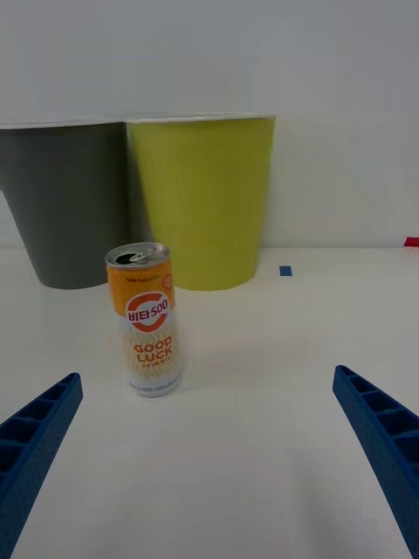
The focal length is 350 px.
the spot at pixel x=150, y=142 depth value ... 405 mm
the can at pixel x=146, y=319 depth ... 273 mm
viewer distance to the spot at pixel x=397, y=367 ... 340 mm
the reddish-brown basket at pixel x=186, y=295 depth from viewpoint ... No reddish-brown basket in this image
